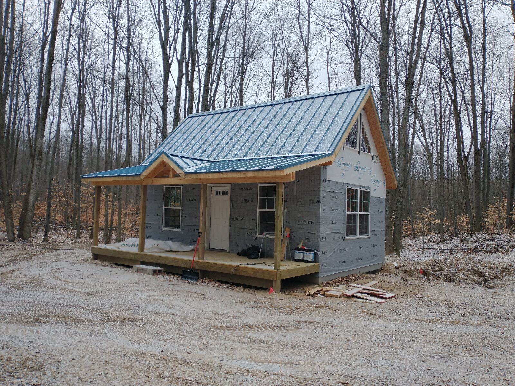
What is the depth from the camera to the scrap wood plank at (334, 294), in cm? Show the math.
Opposite edges: (324, 293), (342, 294)
True size across the view ≈ 38.2 cm
Size in the image = sqrt((342 - 324)^2 + (294 - 293)^2) = 18 px
Focal length ≈ 380 px
Depth = focal length * true size / size in the image = 380 * 38.2 / 18 = 806.4 cm
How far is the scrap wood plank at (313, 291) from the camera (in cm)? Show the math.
Opposite edges: (306, 295), (321, 287)
True size across the view ≈ 37.4 cm
Size in the image = sqrt((321 - 306)^2 + (295 - 287)^2) = 17 px
Depth = focal length * true size / size in the image = 380 * 37.4 / 17 = 836.0 cm
